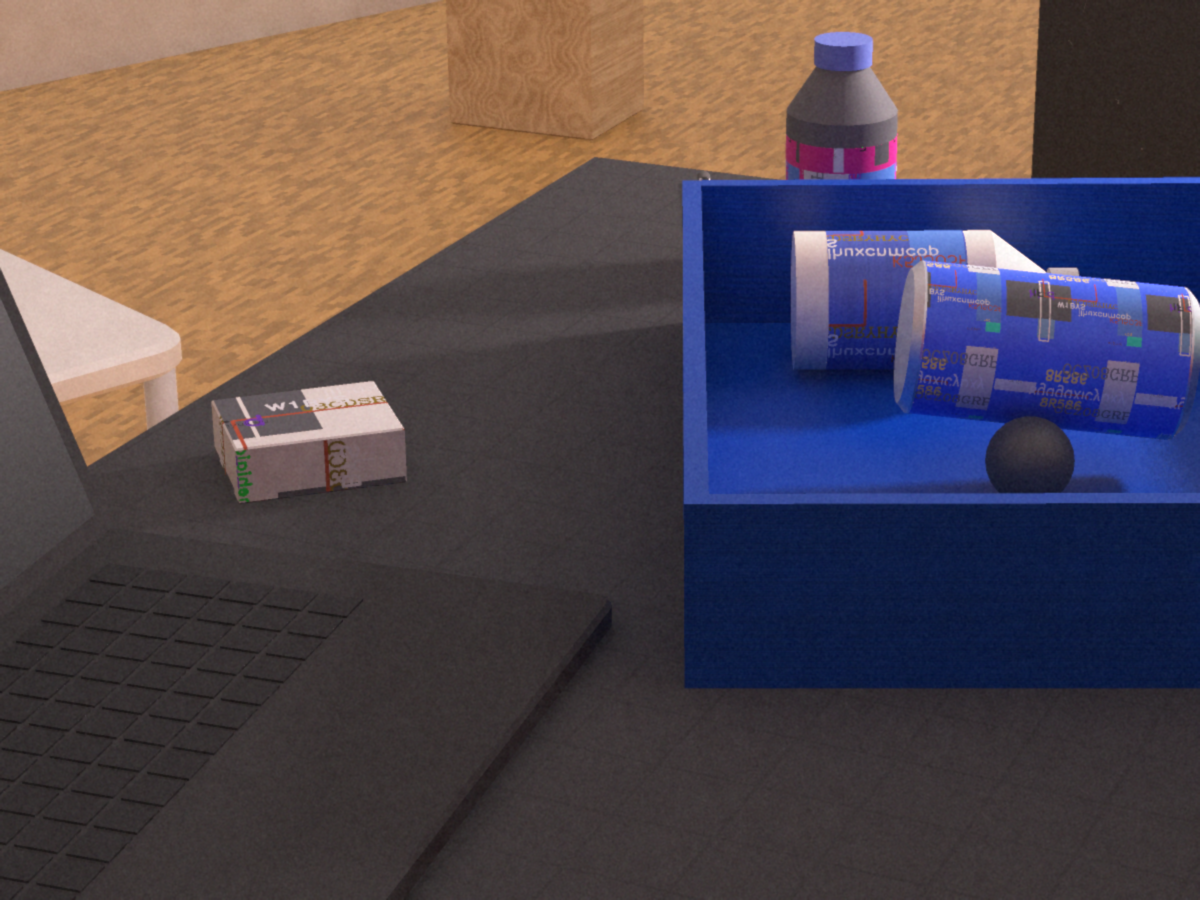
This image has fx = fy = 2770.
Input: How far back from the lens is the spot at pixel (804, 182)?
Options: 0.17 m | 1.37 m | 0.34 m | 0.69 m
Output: 1.37 m
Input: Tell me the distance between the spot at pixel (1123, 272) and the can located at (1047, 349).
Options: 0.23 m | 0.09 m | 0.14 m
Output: 0.23 m
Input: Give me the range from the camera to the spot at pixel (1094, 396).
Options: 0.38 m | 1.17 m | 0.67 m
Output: 1.17 m
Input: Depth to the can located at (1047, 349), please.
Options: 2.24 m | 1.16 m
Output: 1.16 m
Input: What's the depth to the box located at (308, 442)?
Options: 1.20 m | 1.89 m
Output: 1.20 m
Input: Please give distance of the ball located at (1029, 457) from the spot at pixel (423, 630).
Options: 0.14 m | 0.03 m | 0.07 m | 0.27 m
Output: 0.27 m
